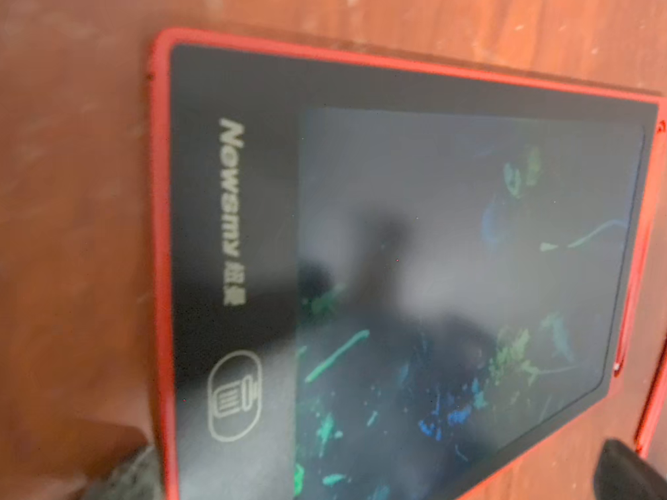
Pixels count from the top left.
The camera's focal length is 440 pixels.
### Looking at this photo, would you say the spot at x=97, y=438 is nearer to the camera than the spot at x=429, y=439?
yes

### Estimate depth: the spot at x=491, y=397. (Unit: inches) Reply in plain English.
Relative to the camera, the spot at x=491, y=397 sits at a depth of 6.5 inches.

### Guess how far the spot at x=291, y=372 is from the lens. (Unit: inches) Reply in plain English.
The estimated depth of the spot at x=291, y=372 from the camera is 4.5 inches.

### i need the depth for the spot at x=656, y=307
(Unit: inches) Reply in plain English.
The distance between the camera and the spot at x=656, y=307 comes out to 9.3 inches.

